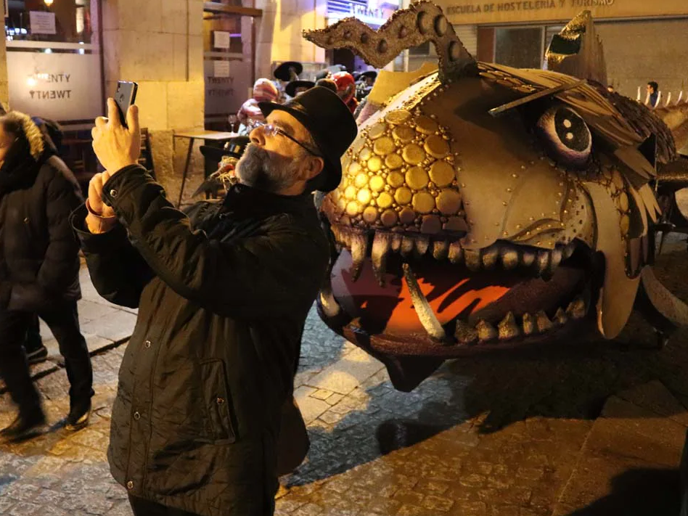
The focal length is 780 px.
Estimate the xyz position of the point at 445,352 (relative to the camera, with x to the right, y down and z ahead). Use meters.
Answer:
(0.48, 0.45, 3.70)

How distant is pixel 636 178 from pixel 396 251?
55.5 inches

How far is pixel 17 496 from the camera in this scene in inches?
148

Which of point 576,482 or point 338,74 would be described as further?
point 338,74

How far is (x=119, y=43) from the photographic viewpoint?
10.6 meters

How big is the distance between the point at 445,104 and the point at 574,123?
1.98ft

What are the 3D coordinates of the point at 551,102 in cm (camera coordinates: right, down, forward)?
(96, -72, 362)

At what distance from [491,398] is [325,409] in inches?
41.6

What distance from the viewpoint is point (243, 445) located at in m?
2.12

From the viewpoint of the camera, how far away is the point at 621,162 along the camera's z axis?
3.88 metres

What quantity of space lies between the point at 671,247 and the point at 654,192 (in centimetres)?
532

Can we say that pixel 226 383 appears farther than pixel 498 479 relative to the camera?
No

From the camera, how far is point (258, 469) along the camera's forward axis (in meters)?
2.15

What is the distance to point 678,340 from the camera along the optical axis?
603 centimetres

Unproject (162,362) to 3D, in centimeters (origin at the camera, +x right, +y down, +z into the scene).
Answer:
(-50, 29, 213)

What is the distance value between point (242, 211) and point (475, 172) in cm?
146

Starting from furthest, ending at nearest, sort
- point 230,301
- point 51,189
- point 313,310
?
point 313,310 → point 51,189 → point 230,301

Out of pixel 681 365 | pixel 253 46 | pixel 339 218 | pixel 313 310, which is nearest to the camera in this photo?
pixel 339 218

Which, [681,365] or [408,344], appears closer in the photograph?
[408,344]

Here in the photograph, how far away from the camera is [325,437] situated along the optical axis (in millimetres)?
4386

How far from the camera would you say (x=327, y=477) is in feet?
13.0

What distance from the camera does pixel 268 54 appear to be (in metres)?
13.4

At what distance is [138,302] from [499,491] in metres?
2.25
